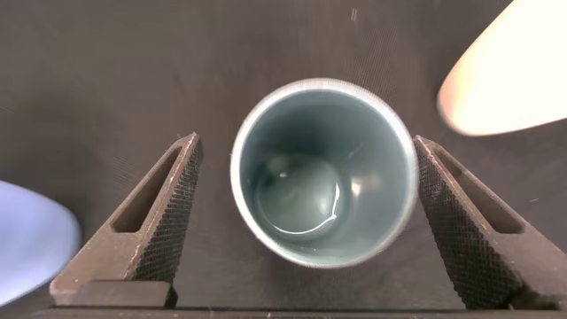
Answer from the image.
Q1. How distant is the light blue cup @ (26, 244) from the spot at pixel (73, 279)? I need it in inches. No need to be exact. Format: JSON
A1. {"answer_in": 4}

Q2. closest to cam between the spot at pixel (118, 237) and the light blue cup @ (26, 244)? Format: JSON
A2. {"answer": "spot at pixel (118, 237)"}

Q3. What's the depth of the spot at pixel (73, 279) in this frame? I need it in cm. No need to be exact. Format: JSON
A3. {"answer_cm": 7}

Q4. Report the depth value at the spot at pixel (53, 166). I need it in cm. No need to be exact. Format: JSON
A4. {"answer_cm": 20}

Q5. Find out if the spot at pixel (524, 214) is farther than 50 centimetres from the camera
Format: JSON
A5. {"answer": false}

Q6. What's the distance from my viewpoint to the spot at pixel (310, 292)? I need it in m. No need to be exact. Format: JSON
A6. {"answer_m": 0.19}

